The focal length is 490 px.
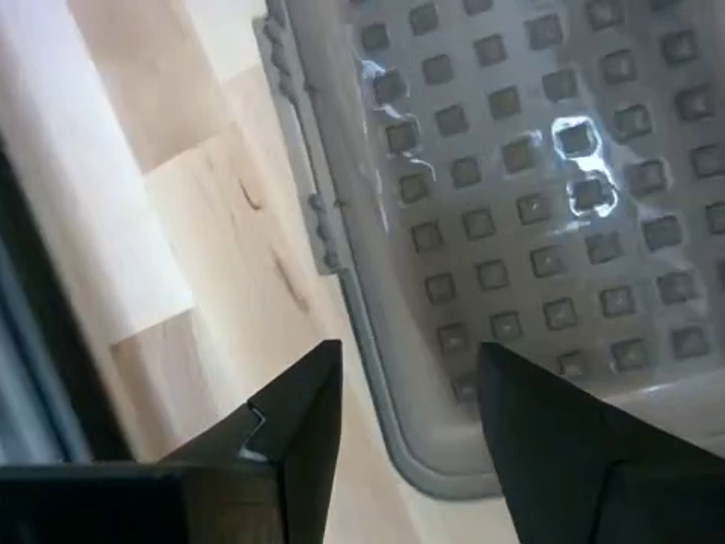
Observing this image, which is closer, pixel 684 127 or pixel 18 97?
pixel 684 127

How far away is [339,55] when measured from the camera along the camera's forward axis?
0.537 ft

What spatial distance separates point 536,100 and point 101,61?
159 millimetres

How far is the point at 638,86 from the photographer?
5.63 inches

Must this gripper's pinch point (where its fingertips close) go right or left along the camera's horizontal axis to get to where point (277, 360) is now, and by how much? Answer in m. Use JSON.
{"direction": "left", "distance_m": 0.042}

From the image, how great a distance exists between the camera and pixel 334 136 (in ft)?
0.54

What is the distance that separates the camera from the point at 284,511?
59mm

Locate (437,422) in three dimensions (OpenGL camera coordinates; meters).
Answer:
(0.024, -0.049, -0.157)

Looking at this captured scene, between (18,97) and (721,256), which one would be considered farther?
(18,97)

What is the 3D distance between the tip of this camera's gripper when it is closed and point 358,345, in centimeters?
5.2

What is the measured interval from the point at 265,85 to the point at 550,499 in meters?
0.15

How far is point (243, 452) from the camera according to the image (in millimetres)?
60

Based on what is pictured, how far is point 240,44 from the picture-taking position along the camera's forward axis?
0.566 ft

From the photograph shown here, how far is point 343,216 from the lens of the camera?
0.16 m

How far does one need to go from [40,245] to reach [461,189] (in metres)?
0.16

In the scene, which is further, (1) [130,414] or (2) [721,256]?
(1) [130,414]

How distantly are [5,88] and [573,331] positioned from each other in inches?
9.13

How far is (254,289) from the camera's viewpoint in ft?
0.58

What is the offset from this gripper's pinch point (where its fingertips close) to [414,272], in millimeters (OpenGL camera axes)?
(6, 20, -51)

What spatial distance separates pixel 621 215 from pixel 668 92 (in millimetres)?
37

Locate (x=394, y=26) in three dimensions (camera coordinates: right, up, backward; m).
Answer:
(0.010, 0.079, -0.158)

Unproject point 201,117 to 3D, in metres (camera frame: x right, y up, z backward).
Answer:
(-0.058, 0.056, -0.178)

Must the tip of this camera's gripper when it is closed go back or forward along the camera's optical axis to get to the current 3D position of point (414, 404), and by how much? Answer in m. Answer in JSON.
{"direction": "forward", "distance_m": 0.048}

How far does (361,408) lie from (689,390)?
0.10 metres

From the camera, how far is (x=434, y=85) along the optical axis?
0.16 m
